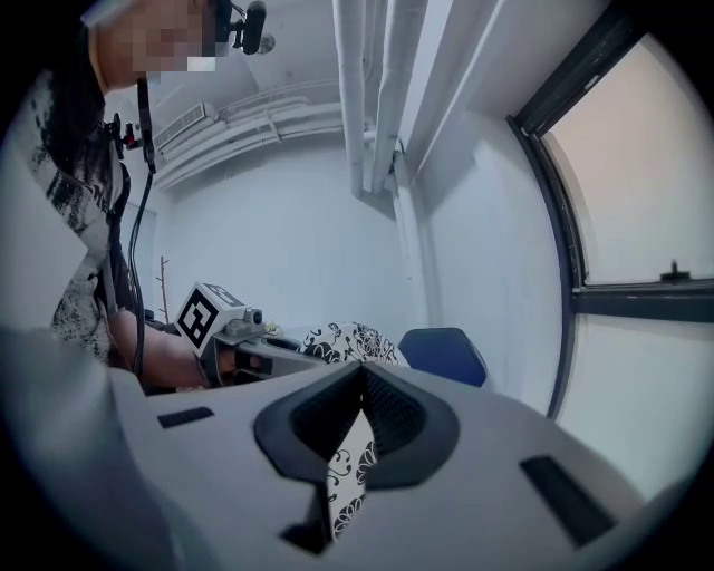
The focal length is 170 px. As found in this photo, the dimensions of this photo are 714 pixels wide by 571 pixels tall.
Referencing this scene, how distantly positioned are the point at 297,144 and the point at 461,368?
8.129 ft

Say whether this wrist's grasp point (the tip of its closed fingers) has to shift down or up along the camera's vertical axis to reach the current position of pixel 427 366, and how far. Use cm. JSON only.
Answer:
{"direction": "down", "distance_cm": 32.9}

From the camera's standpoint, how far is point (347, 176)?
1.552 m

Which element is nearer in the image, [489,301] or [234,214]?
[489,301]

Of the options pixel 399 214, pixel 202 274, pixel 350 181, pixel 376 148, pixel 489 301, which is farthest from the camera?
pixel 202 274

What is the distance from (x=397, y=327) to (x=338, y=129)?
6.635 ft

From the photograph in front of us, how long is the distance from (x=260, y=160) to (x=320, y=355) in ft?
7.718

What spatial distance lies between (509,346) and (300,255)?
5.309 feet

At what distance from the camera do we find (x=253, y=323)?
19.8 centimetres

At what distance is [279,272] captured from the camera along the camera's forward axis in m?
1.524

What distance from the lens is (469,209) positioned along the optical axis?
0.699 meters

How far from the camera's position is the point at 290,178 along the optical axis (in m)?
1.552

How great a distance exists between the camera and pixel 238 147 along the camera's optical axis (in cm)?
125.9

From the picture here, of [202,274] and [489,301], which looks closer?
[489,301]

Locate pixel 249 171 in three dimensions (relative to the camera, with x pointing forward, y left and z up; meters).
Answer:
(1.557, 1.303, 1.320)

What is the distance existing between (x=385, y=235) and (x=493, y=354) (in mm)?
1254

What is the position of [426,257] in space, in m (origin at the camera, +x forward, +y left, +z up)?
(1.315, -0.544, 0.214)

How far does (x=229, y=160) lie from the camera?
5.124 ft

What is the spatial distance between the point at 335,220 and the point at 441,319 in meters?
1.269

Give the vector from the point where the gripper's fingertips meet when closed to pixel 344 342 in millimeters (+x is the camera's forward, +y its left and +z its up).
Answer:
(106, 14, -25)

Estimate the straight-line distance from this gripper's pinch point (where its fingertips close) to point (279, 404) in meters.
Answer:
0.060

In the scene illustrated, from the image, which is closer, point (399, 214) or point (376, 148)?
point (376, 148)

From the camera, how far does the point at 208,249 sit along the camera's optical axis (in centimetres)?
153.1

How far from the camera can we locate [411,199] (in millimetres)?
1031

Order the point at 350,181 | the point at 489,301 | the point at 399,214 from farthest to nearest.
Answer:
the point at 350,181 → the point at 399,214 → the point at 489,301

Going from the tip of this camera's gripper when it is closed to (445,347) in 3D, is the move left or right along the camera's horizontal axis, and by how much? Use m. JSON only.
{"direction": "right", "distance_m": 0.395}

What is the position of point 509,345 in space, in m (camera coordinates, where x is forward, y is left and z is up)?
(0.525, -0.600, -0.250)
